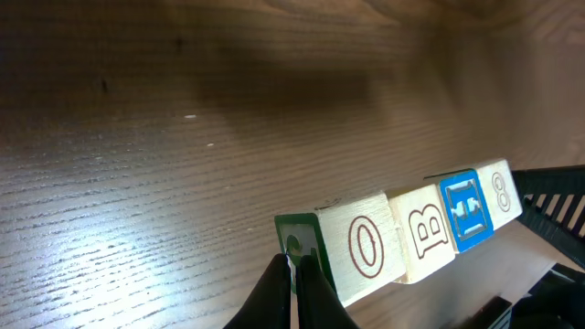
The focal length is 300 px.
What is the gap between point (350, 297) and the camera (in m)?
0.088

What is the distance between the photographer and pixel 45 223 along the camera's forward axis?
0.409 feet

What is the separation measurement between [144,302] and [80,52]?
12.5 cm

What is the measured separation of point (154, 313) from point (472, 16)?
0.353 meters

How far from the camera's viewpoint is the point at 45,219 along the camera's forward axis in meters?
0.125

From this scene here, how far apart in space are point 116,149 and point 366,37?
0.173 meters

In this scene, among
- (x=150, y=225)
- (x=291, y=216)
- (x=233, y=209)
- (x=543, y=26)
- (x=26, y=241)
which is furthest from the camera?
(x=543, y=26)

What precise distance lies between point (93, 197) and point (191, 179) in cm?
4.4

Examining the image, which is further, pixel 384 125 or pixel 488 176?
pixel 384 125

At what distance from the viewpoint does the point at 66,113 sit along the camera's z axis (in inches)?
4.79

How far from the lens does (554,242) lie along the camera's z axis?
0.142 m

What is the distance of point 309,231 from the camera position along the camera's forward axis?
9.2 centimetres

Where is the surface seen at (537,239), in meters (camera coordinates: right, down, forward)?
(0.460, 0.141, 0.556)

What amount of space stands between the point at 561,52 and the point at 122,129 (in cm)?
57.5

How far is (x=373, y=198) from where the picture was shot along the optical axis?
0.100 metres

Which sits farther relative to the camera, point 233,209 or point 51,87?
point 233,209

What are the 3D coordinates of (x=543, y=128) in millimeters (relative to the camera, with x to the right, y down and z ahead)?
(383, -57, 451)

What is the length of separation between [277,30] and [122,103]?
0.091 metres

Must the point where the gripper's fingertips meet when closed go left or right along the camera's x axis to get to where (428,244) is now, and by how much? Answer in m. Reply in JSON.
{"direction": "right", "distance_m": 0.051}

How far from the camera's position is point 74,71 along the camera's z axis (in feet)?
0.396

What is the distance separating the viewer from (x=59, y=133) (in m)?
0.122

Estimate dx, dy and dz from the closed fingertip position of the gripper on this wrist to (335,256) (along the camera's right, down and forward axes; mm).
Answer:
(13, -7, -7)

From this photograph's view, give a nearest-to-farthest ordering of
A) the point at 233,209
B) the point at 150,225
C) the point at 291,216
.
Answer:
1. the point at 291,216
2. the point at 150,225
3. the point at 233,209

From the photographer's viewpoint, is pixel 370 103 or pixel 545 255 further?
pixel 545 255

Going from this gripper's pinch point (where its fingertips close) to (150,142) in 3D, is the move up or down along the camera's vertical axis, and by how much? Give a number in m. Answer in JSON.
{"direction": "up", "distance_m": 0.045}

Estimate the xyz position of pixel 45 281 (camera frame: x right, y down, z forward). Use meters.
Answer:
(-0.109, 0.051, 0.129)

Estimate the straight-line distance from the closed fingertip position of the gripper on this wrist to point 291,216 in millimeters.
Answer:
17
